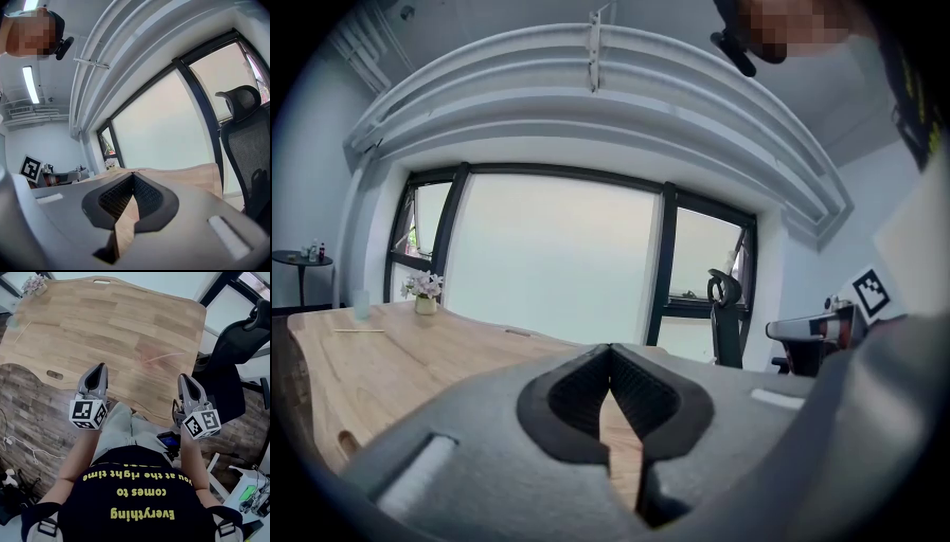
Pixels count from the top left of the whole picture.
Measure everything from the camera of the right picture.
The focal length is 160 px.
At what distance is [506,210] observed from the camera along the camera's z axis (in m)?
1.030

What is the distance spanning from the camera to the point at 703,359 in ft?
3.561

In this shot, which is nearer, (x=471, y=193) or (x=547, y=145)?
(x=547, y=145)

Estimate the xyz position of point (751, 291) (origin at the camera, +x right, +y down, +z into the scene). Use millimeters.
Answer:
(1222, 208, 1113)

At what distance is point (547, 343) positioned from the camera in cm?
60.7

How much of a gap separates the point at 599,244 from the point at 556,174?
62.2 centimetres

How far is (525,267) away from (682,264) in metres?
1.152

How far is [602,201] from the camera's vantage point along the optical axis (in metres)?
1.104

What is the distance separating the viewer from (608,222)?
3.611 ft

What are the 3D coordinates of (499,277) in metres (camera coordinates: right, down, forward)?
(-0.790, 0.072, 1.003)

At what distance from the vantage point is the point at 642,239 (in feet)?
3.676

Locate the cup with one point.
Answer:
(359, 307)

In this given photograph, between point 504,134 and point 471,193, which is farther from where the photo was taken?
point 471,193

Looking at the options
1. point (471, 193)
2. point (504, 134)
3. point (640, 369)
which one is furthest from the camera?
point (471, 193)

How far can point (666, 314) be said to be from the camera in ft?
3.359

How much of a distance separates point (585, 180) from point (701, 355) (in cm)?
163.6

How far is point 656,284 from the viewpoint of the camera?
1.010 m

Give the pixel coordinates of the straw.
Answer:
(359, 330)

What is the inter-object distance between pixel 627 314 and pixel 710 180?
1097 mm
